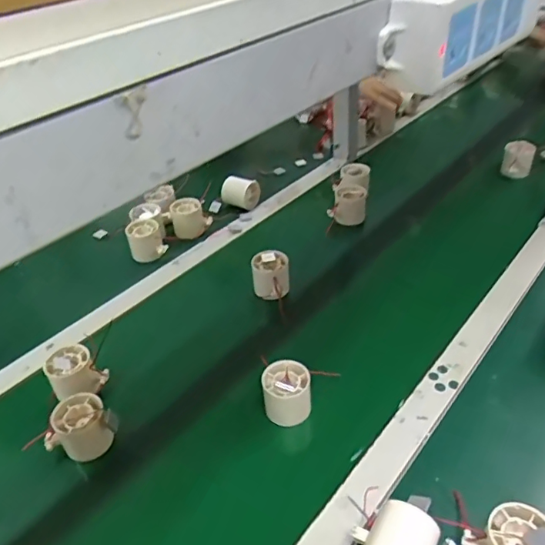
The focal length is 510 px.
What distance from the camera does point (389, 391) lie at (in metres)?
1.41

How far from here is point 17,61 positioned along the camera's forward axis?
5.66 inches

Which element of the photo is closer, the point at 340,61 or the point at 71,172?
the point at 71,172

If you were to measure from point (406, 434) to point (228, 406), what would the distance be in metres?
0.23

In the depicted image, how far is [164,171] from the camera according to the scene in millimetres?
201

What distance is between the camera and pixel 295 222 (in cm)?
102.8

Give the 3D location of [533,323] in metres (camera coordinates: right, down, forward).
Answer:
(0.349, 0.069, 0.684)

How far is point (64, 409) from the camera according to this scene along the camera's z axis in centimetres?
56.4

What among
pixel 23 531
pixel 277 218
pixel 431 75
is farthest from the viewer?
pixel 277 218

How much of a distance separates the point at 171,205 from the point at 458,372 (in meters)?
0.55

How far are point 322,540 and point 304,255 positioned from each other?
0.70m

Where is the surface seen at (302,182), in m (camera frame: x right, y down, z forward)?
(0.066, -0.196, 1.116)

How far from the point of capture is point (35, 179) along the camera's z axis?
0.16 m

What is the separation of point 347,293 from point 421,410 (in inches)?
25.89

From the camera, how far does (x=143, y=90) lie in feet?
0.59

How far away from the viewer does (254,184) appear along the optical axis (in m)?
0.96

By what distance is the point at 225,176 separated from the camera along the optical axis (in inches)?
38.31

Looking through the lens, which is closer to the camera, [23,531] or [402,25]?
[402,25]

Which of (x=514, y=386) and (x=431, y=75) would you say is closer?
(x=431, y=75)

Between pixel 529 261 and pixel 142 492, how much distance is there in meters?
0.68

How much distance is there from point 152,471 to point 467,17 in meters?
0.56

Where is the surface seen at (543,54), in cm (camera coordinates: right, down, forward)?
(67.6, -54.6, 127.6)

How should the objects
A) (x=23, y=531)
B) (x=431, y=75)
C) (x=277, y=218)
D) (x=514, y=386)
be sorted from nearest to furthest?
(x=431, y=75) → (x=23, y=531) → (x=514, y=386) → (x=277, y=218)
